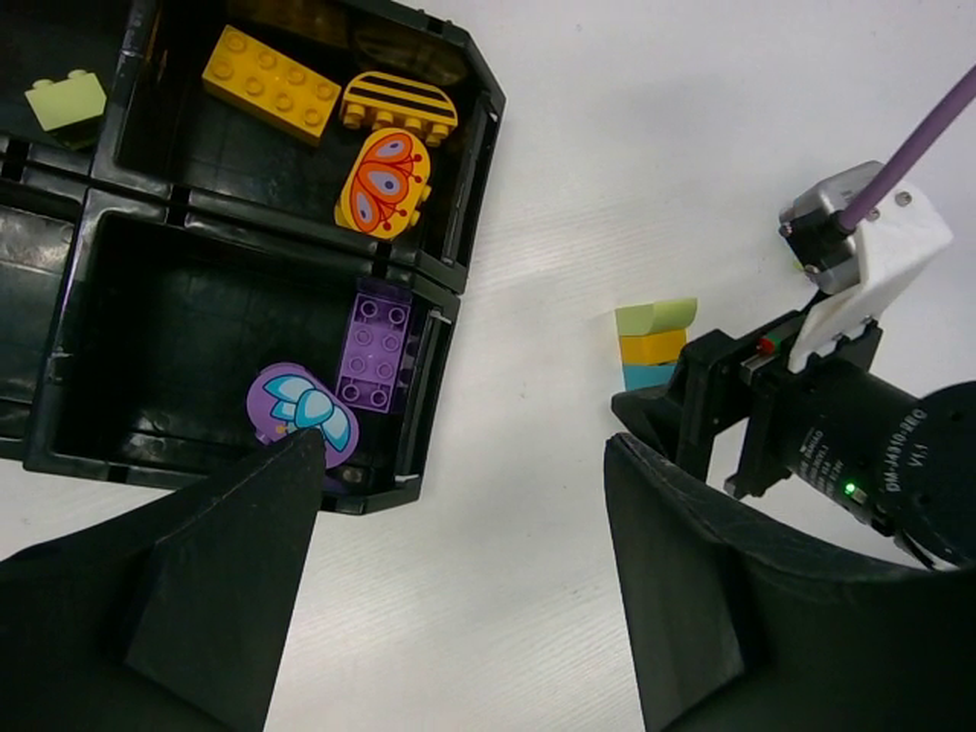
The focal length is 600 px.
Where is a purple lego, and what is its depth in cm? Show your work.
Position in the image: (382, 316)
Opposite edges: (345, 342), (401, 353)
Size in pixels = sqrt((401 - 345)^2 + (353 - 342)^2) = 57 px
Actual size ≈ 3.2 cm
Distance = focal length * actual size / size in pixels = 600 * 3.2 / 57 = 33.7 cm
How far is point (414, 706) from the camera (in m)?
0.38
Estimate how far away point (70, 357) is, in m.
0.24
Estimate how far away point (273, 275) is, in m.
0.33
